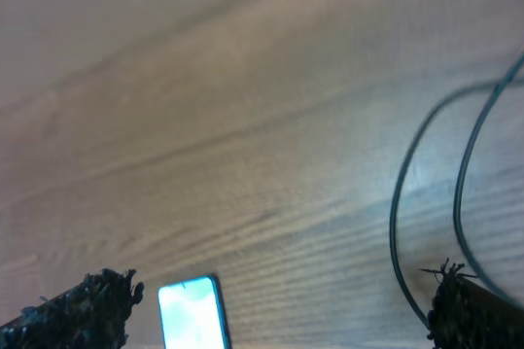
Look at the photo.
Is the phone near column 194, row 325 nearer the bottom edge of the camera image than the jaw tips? Yes
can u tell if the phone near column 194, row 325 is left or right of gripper Left
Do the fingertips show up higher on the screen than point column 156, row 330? Yes
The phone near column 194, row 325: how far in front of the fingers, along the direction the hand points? 5.9 in
